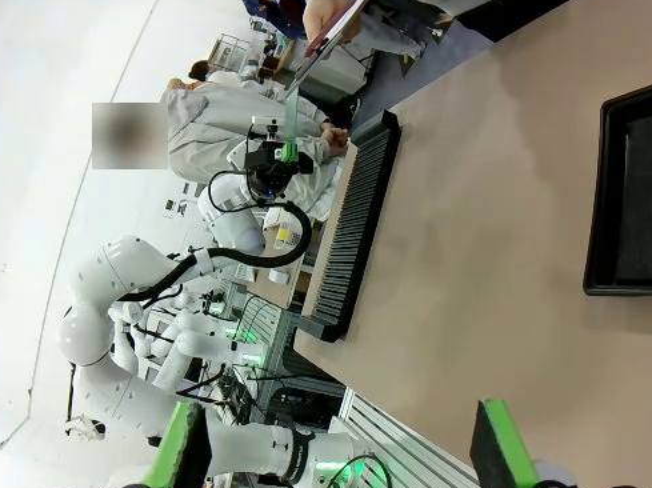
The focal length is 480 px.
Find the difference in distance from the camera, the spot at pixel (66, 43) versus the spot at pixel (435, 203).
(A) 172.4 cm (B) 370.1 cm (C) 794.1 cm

B

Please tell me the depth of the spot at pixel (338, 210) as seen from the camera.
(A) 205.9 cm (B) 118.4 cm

B

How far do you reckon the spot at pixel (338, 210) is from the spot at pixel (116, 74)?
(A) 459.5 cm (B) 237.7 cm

A

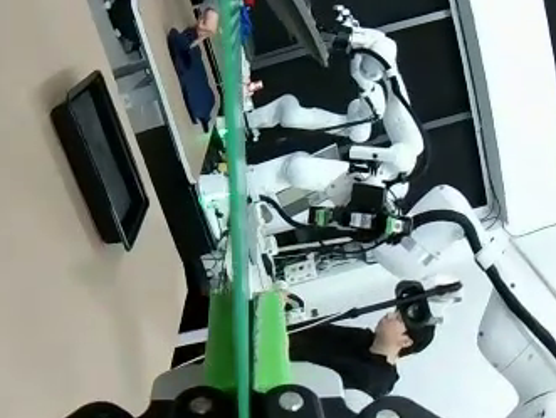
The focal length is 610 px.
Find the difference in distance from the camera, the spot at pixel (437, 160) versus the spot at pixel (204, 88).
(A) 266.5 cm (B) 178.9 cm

A

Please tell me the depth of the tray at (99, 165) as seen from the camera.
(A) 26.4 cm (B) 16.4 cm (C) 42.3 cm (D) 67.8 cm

D

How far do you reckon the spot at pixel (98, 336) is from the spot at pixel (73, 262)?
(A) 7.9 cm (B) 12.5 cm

A

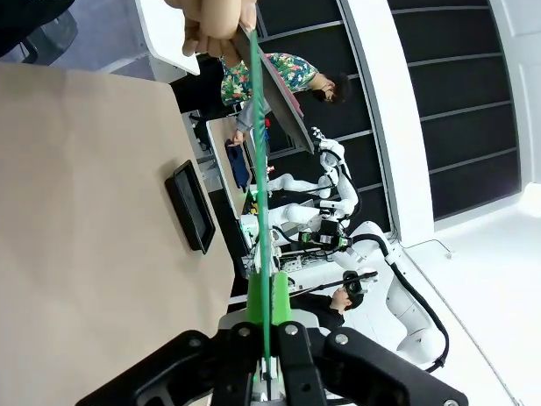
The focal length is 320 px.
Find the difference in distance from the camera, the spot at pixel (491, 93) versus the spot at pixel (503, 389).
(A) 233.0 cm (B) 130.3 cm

A

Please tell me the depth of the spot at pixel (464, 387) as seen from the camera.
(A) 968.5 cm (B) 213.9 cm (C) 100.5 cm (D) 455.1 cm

B

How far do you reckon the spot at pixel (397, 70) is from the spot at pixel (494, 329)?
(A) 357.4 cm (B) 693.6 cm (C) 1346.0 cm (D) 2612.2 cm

A

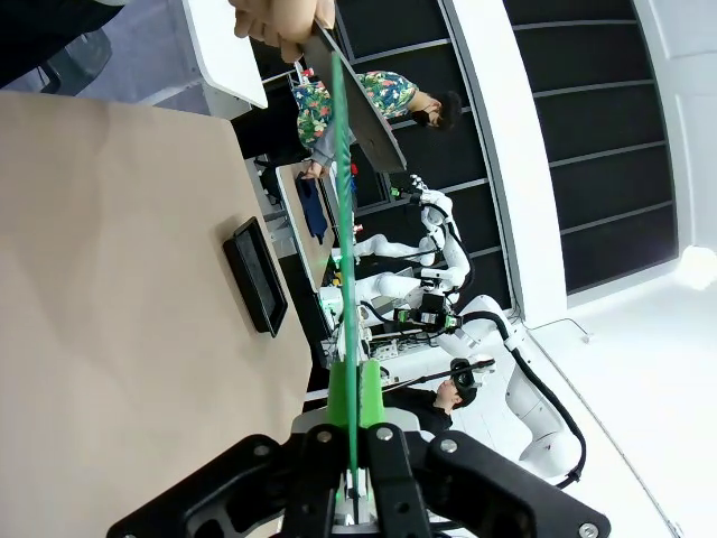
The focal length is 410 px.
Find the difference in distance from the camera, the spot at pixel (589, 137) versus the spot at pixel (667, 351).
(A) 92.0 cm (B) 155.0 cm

A

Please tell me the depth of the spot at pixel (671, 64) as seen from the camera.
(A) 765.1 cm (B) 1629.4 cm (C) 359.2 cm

C

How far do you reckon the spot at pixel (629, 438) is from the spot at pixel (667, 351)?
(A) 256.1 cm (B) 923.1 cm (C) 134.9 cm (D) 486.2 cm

C

